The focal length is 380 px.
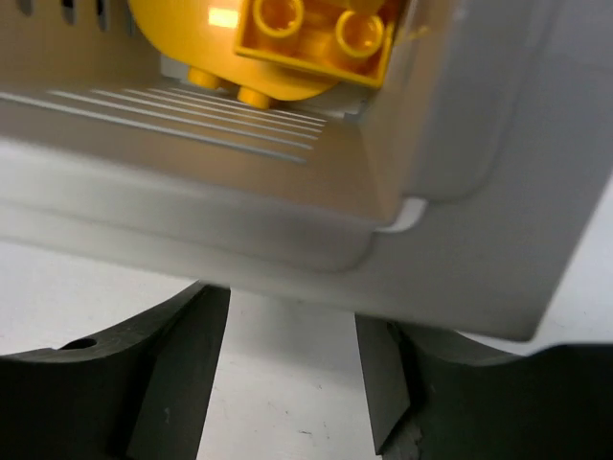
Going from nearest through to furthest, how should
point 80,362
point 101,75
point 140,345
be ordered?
point 80,362 → point 140,345 → point 101,75

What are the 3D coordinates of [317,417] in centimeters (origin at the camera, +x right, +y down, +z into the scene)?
(0.6, 10.6, 21.7)

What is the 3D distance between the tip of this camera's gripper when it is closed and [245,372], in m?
0.090

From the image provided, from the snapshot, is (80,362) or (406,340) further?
(406,340)

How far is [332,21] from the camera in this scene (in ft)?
0.270

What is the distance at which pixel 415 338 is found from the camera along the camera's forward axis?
0.081m

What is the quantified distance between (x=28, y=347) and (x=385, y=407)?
0.752ft

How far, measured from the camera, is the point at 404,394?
0.074m

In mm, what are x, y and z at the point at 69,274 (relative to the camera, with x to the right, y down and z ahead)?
(-127, 21, 199)

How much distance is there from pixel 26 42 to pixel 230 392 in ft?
0.635

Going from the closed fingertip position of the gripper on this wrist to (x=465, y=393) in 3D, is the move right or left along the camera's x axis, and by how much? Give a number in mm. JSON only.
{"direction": "right", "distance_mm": 28}

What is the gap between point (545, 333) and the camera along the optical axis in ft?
0.595

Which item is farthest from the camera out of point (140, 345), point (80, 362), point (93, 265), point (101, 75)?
point (93, 265)

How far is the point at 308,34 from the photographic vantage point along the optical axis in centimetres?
8.4

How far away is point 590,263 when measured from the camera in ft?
0.544

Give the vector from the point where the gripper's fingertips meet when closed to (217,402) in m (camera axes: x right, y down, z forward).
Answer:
(-0.046, 0.082, 0.072)

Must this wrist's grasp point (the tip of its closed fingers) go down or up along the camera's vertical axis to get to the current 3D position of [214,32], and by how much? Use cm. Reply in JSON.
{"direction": "up", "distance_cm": 6.9}

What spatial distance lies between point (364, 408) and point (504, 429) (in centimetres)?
18.3

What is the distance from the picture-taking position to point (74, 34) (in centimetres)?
8.6

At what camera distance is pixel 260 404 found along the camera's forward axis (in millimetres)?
218

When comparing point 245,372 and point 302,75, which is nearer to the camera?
point 302,75

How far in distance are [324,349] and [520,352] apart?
9.9cm

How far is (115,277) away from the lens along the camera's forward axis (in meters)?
0.196

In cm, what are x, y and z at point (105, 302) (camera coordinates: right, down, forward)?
(-11.0, 3.6, 20.3)

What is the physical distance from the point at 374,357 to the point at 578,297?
12.7 cm

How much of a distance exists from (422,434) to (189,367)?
0.195 ft

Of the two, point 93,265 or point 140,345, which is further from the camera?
point 93,265
